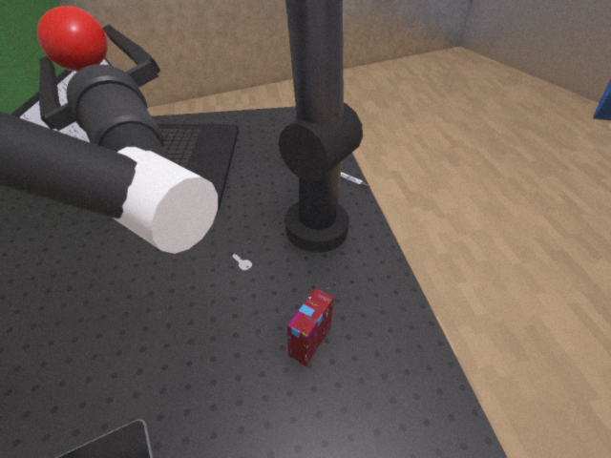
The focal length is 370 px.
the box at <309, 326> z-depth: 44 cm
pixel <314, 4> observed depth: 40 cm
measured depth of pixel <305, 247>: 62 cm
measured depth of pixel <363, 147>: 237 cm
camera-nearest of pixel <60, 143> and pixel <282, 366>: pixel <60, 143>
